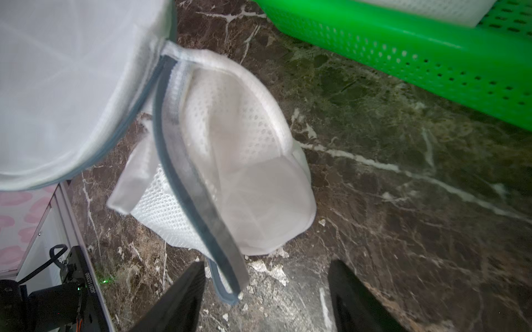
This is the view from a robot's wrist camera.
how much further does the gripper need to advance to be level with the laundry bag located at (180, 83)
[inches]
1.3 in
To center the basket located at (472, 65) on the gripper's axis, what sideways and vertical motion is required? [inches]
3.8 in right / 3.5 in up
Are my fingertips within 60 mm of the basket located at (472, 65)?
no
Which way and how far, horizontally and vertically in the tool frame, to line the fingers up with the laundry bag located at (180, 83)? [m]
0.041 m left / 0.081 m up
